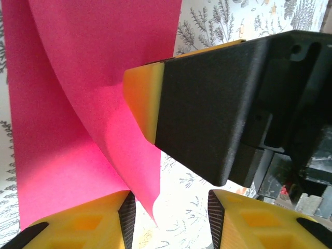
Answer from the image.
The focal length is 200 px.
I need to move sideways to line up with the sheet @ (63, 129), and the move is 5.5 cm left.
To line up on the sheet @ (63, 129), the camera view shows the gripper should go up.
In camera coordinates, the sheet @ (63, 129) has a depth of 10.3 cm.
